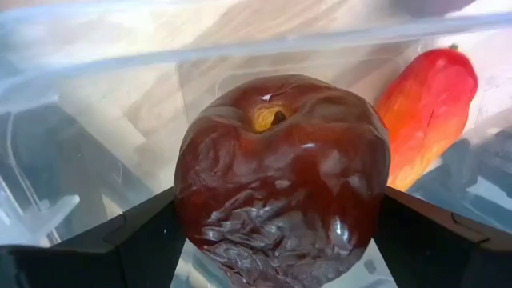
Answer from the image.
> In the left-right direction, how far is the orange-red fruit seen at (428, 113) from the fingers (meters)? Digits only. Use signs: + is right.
0.107
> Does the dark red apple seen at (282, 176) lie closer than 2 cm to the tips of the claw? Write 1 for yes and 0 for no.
0
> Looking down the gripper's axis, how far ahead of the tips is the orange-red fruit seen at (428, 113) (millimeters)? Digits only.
78
